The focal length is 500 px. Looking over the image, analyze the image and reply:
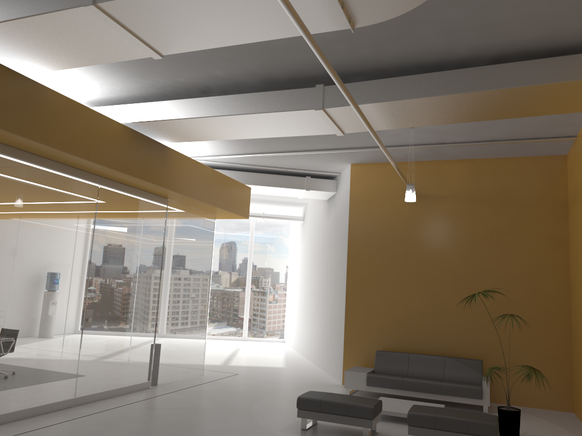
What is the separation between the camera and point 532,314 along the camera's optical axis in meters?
8.95

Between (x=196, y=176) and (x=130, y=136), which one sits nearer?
(x=130, y=136)

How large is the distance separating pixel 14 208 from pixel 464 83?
18.1 ft

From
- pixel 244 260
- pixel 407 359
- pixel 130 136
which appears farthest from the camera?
pixel 244 260

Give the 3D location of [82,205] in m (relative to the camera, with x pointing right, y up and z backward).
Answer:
(-2.96, 0.18, -7.17)

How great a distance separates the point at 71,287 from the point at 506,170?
7.76 metres

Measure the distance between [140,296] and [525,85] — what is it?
6419 millimetres

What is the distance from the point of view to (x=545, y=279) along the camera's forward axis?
8.97 meters

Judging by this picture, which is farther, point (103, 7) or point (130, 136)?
point (130, 136)

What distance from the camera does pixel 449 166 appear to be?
390 inches

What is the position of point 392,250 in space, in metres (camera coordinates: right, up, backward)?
(2.02, -0.64, -10.04)

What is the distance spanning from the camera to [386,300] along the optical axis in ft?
32.5

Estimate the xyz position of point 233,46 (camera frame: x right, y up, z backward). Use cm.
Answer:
(-66, 198, -581)

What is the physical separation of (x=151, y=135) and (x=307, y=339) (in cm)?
798

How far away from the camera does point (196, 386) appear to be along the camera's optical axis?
8.96 m

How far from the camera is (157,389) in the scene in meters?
8.47

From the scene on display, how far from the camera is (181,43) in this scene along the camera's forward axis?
499cm

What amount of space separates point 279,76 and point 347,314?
5.39 m

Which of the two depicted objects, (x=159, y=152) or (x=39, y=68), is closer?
(x=39, y=68)

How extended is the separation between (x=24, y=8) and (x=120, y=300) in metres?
4.57

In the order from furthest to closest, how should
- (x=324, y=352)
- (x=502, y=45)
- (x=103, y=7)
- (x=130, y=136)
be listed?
(x=324, y=352), (x=130, y=136), (x=502, y=45), (x=103, y=7)

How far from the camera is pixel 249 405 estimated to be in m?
7.68

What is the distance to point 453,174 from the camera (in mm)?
9839
